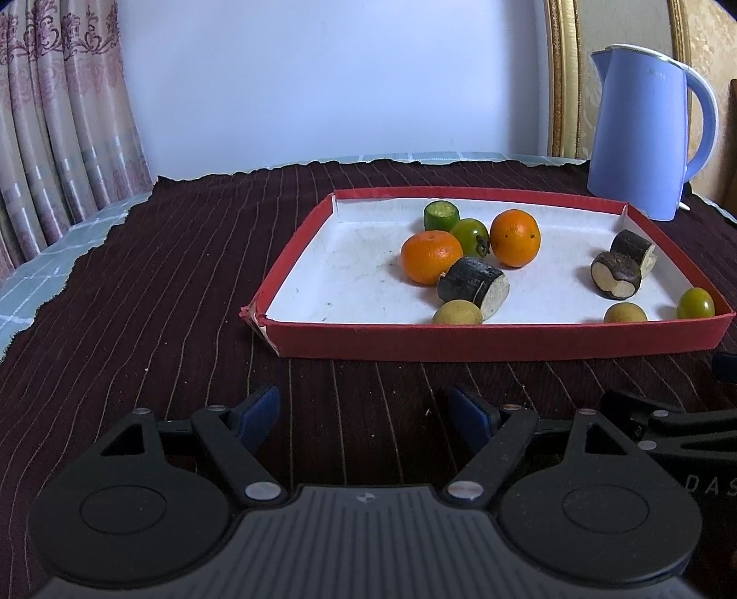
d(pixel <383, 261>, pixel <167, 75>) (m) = 1.027
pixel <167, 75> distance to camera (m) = 0.748
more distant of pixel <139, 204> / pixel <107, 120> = pixel <107, 120>
